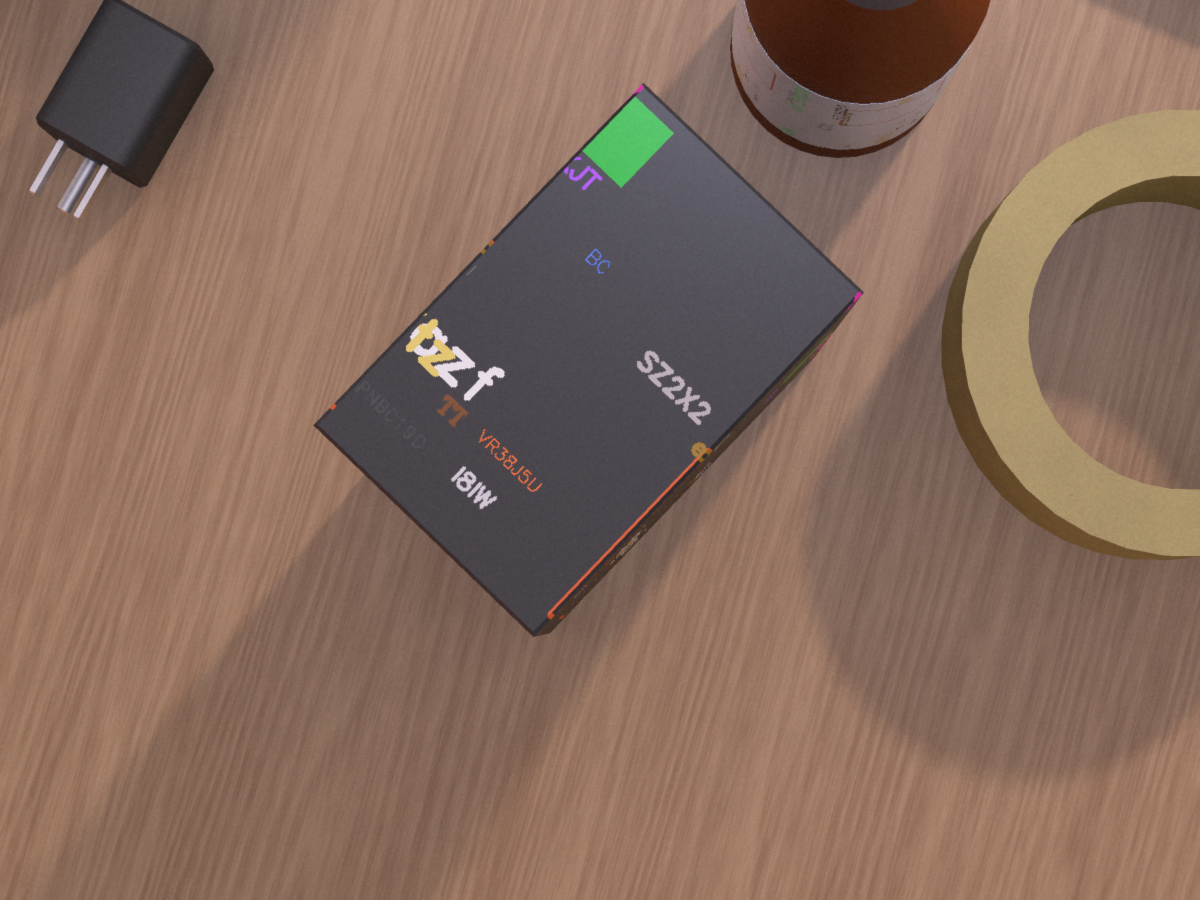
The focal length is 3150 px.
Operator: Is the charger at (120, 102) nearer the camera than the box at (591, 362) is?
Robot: No.
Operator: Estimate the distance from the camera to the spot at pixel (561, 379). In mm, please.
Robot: 646 mm.
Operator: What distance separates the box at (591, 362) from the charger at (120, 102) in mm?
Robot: 188 mm.
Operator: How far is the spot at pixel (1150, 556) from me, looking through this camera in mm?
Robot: 773 mm.
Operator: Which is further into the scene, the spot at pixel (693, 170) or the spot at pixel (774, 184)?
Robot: The spot at pixel (774, 184).
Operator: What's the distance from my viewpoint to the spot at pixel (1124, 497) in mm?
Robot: 757 mm.
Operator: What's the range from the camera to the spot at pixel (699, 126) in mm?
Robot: 811 mm.
